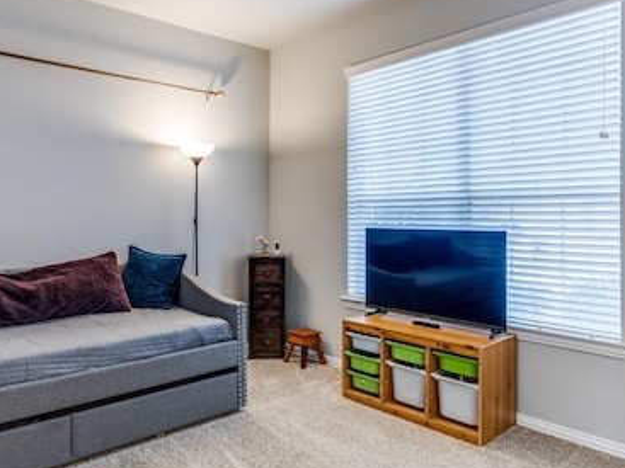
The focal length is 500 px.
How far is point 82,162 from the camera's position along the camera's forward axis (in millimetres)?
3436

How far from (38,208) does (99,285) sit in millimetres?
679

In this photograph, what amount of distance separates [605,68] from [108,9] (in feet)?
10.5

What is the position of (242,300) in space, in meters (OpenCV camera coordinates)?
(-0.64, 0.59, 4.50)

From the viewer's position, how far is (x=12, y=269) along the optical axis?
308 centimetres

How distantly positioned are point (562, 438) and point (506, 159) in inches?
60.9

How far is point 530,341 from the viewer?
2.97 metres

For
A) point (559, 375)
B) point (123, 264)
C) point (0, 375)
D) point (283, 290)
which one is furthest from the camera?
point (283, 290)

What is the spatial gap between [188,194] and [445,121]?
205cm

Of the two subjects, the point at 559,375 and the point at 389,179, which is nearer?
the point at 559,375

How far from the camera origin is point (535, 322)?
296 centimetres

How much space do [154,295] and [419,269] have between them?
179cm

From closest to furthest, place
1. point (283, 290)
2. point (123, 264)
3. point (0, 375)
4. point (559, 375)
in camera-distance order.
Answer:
point (0, 375)
point (559, 375)
point (123, 264)
point (283, 290)

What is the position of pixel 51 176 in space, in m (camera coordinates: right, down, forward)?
(-1.79, -0.40, 3.29)

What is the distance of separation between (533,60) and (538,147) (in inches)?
19.3

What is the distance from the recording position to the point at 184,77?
4.00 m

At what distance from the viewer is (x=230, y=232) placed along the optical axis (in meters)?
4.36

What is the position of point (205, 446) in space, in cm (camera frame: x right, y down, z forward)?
(-57, 111, 263)

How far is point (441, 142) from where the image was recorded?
132 inches

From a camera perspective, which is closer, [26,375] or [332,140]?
[26,375]

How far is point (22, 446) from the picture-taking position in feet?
7.30

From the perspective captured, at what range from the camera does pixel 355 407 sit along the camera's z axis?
3.24 m
